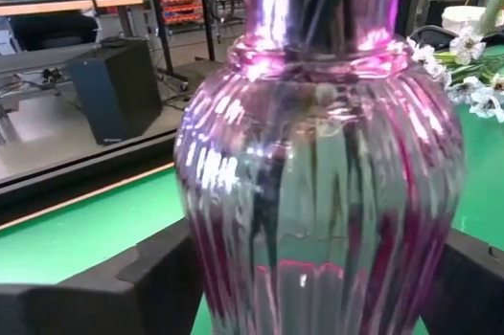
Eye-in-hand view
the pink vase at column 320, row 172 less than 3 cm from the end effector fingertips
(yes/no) no
